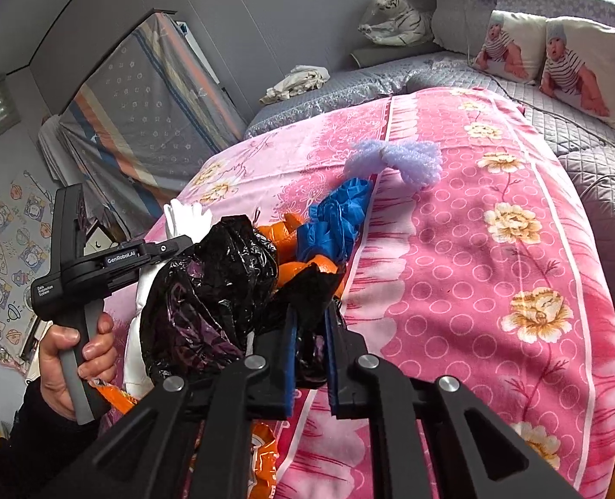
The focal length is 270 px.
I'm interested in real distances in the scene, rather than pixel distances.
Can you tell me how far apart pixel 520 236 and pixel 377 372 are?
16.4 cm

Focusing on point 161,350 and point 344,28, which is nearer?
point 161,350

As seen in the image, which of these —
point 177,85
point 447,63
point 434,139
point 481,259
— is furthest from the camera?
point 177,85

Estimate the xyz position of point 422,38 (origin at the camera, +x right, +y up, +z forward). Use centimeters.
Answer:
(86.7, 159.2, 137.0)

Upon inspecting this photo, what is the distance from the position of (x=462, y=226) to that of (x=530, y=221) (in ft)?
0.199

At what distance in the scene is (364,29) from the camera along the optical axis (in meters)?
1.412

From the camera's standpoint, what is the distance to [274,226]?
263 millimetres

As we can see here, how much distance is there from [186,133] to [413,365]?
210.8 cm

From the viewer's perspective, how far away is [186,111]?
5.299 ft

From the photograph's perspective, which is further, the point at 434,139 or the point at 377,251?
the point at 434,139

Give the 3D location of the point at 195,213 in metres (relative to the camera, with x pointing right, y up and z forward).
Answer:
(-0.131, 0.042, 0.288)

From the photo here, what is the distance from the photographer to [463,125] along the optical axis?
10.82 inches

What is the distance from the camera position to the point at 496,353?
0.360ft

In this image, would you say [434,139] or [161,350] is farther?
[434,139]

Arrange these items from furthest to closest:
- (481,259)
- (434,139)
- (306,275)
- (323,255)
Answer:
(434,139)
(323,255)
(481,259)
(306,275)

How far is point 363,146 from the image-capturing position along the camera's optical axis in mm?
279

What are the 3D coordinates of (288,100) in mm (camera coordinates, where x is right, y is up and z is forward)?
(-124, 953, 1505)

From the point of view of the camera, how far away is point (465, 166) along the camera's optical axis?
223 mm

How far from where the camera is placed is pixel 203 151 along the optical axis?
1844mm

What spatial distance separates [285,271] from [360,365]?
0.122 m

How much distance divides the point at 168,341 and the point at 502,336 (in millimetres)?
183

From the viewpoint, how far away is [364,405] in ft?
0.210
